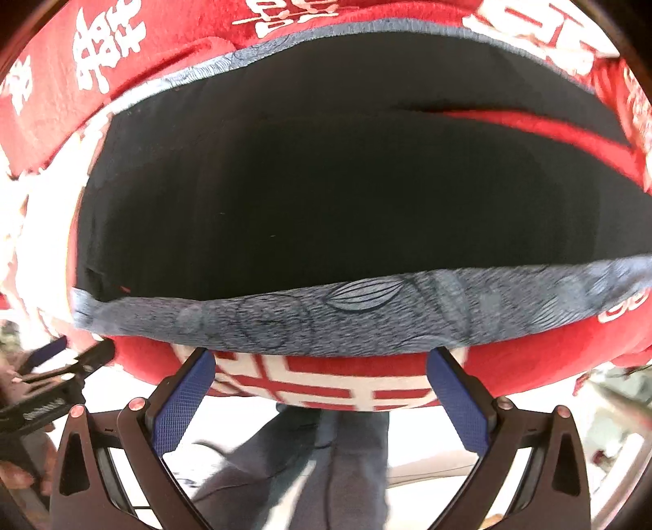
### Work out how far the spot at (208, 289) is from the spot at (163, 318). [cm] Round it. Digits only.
5

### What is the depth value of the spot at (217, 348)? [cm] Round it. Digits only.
18

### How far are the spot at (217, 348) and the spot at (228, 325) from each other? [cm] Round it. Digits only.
3

